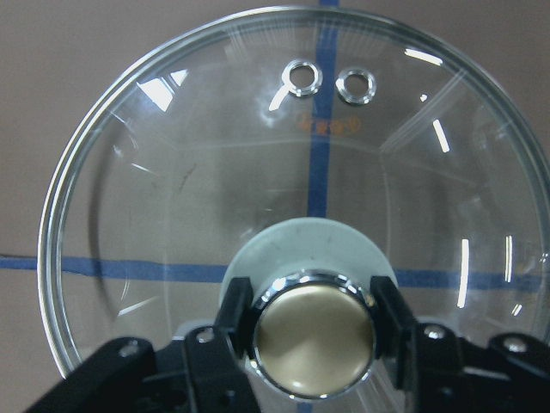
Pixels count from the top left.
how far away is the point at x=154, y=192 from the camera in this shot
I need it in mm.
Somewhere near 191 mm.

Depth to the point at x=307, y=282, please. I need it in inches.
5.0 in or so.

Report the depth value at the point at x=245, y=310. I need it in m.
Somewhere near 0.138 m.

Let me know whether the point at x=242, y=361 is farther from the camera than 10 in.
No

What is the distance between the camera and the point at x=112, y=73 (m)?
Approximately 0.186 m.

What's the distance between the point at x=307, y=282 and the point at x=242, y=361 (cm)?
The distance is about 3.6 cm.

